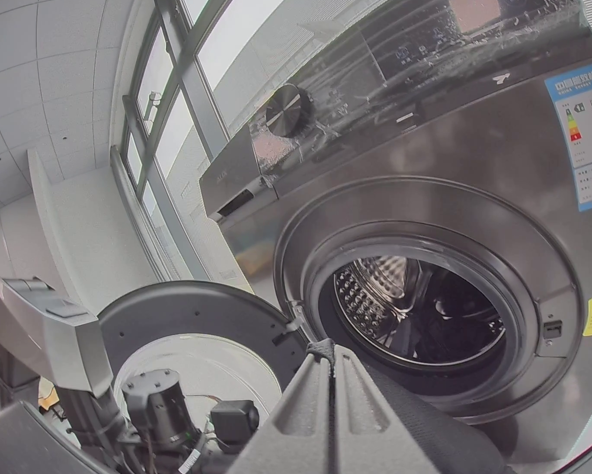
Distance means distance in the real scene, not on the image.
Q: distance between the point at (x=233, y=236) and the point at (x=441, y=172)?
~36 cm
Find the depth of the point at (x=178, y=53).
~124 cm
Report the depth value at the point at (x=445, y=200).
~18 cm
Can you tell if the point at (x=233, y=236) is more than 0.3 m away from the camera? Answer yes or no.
Yes
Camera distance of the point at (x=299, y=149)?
~24 cm
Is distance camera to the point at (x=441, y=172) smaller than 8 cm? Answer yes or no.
No
